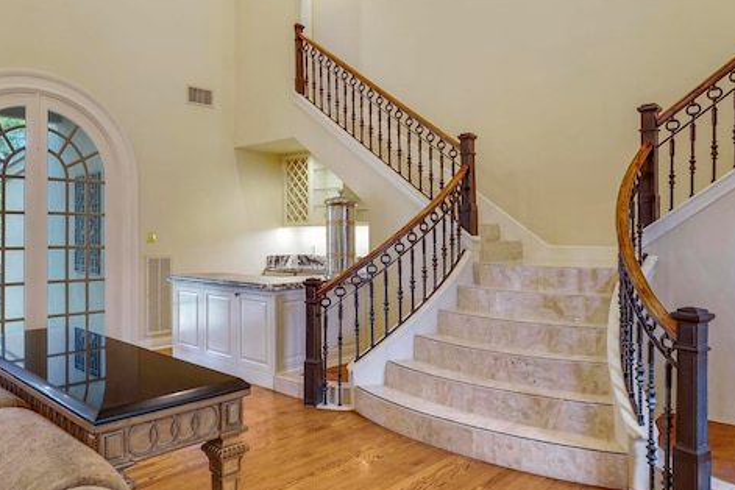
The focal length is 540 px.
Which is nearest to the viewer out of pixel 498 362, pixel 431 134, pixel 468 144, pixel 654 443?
pixel 654 443

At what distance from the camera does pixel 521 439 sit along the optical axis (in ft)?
10.2

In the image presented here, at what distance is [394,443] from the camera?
347cm

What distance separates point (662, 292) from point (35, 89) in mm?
5876

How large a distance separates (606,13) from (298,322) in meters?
4.07

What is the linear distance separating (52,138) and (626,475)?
226 inches

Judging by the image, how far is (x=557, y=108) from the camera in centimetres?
548

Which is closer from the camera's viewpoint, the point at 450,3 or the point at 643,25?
the point at 643,25

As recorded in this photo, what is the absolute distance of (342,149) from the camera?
225 inches

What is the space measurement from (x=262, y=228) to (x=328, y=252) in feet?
7.09

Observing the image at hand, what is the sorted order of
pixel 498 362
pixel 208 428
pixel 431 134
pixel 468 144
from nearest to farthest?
pixel 208 428 < pixel 498 362 < pixel 468 144 < pixel 431 134

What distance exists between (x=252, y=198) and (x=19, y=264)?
2.85 metres

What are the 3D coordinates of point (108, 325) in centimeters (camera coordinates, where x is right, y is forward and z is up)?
(-288, 584, -89)

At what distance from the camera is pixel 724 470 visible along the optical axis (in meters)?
2.96

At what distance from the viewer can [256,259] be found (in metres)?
7.22

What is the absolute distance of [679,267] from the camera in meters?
3.84

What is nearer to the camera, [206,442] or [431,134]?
[206,442]

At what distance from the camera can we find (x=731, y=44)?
14.9 ft

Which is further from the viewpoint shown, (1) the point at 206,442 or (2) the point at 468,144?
(2) the point at 468,144

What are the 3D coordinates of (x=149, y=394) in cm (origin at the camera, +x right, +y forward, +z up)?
(-71, 172, -48)

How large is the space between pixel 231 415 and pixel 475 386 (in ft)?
6.56

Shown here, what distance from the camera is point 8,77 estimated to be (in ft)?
16.5

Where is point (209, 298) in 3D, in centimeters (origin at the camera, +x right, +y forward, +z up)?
(-149, 503, -51)
